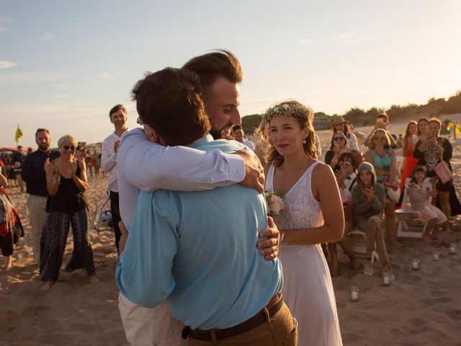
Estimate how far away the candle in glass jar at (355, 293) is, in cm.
510.2
